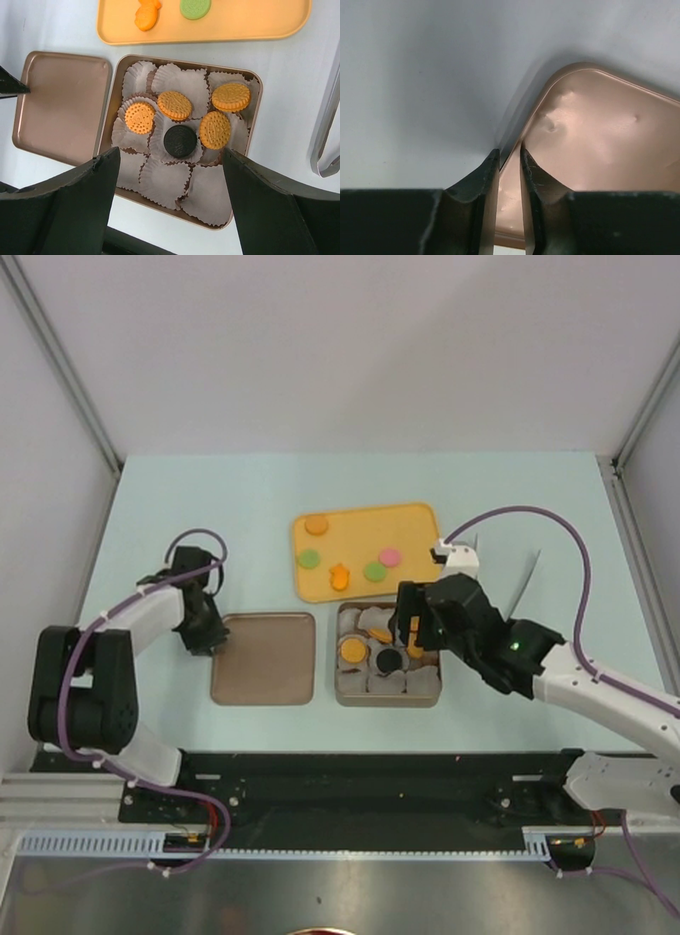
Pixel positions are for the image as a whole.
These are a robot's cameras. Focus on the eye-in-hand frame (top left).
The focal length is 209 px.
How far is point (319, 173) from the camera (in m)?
0.248
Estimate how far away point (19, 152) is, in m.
0.397
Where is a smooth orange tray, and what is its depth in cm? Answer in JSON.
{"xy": [239, 23], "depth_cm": 28.0}
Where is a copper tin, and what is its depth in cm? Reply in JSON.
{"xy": [253, 81], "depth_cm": 23.1}
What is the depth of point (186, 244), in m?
0.296
